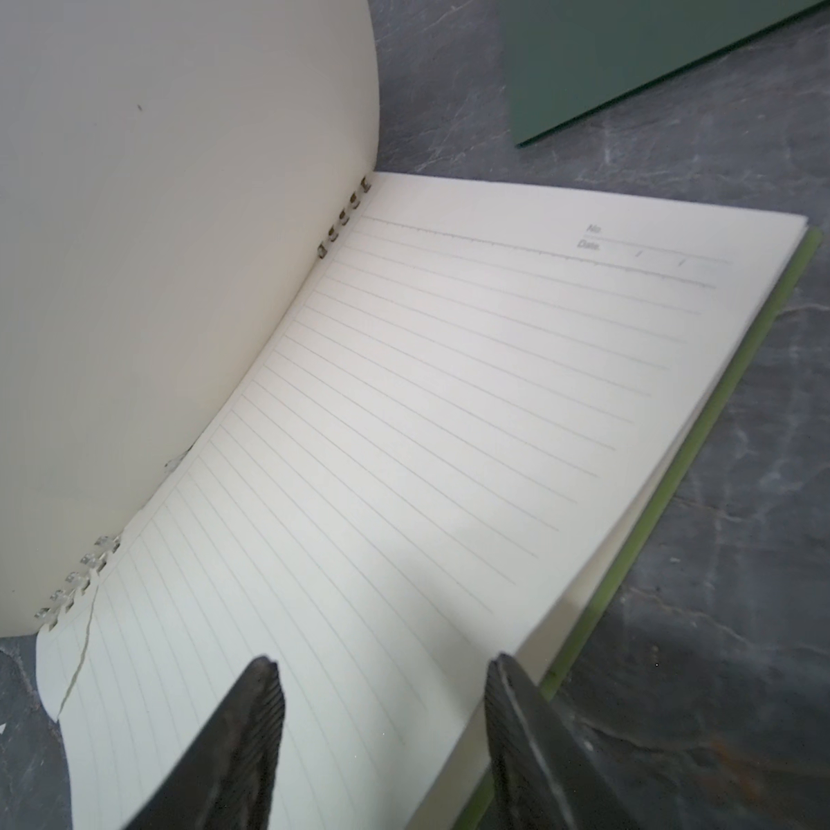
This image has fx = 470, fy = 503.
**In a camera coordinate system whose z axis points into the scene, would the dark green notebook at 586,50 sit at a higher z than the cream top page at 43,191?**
Yes.

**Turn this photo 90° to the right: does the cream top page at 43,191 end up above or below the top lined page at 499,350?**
Above.

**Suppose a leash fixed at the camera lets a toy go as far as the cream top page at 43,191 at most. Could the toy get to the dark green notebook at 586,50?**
No.

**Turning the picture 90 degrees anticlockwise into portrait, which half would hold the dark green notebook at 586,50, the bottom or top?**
Top.

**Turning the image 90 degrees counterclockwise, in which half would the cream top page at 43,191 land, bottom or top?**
Bottom.

